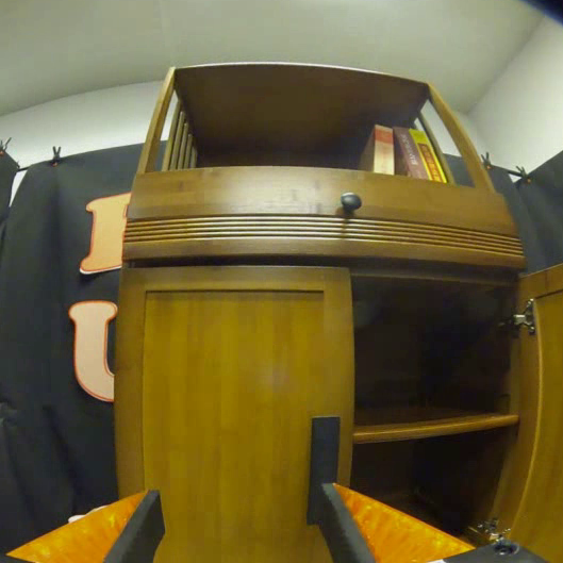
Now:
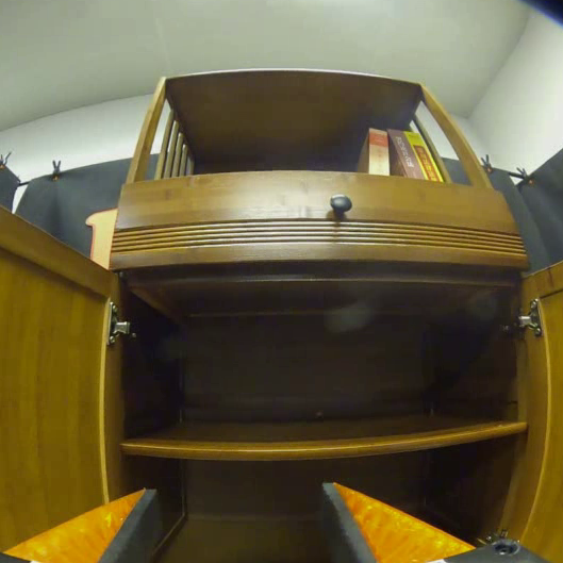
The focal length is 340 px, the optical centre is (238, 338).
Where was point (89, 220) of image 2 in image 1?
[90, 206]
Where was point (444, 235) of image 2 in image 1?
[450, 234]
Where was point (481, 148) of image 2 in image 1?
[482, 145]
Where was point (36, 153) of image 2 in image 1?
[36, 139]
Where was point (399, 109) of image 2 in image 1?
[405, 106]
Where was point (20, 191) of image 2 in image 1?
[19, 176]
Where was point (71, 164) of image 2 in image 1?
[72, 150]
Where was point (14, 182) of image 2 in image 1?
[13, 168]
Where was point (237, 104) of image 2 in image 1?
[243, 97]
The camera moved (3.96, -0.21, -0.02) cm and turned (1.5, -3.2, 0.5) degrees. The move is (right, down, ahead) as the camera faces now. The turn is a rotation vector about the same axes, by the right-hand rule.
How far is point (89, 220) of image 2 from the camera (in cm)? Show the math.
In image 1: (90, 206)
Lens distortion: too large to triangulate
Depth by eye ≈ 92.7 cm
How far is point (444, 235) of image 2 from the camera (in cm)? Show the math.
In image 1: (450, 234)
Lens distortion: too large to triangulate
Depth by eye ≈ 36.7 cm
